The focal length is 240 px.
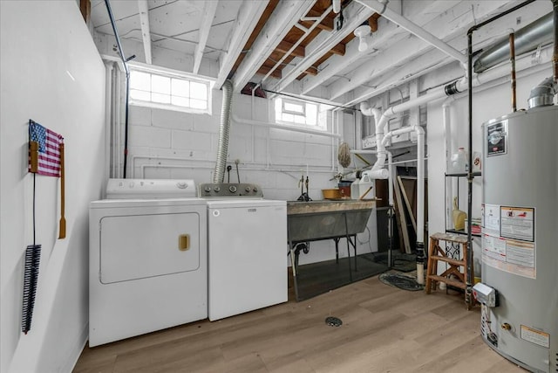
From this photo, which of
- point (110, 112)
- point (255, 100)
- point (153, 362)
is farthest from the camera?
point (255, 100)

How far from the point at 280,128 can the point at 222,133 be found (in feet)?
3.10

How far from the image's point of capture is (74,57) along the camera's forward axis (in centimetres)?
154

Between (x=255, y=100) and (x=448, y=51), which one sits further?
(x=255, y=100)

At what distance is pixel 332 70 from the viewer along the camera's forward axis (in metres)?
2.88

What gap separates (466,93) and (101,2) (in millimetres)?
3730

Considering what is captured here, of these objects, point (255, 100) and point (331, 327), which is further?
point (255, 100)

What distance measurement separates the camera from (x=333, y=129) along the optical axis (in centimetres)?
399

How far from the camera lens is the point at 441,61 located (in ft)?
8.50

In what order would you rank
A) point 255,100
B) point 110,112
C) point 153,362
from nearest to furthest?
1. point 153,362
2. point 110,112
3. point 255,100

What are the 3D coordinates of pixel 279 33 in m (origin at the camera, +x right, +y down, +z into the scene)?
(0.00, -1.28, 2.02)

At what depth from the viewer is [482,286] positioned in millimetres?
1686

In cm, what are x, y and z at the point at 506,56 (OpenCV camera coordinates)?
(193, -110, 204)

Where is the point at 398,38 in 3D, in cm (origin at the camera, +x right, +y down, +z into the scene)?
(124, -153, 250)

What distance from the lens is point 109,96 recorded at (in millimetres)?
2420

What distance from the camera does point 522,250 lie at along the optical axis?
1474 mm

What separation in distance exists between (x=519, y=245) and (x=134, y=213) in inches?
103

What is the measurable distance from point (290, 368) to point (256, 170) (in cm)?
229

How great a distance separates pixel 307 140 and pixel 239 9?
6.51ft

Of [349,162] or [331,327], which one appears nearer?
[331,327]

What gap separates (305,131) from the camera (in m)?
3.59

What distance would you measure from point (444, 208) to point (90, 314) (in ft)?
11.9

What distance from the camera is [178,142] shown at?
2.85 meters
